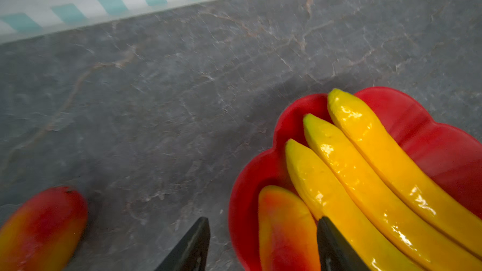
Pushed sideways the long way to the frame's border, which border does the red scalloped fruit bowl at (449, 154) hit, left or right?
Answer: left
A vertical line starts at the photo's centre and slides sideways. To cross the red scalloped fruit bowl at (449, 154) before reaching a side edge, which way should it slide, right or left?
Answer: right
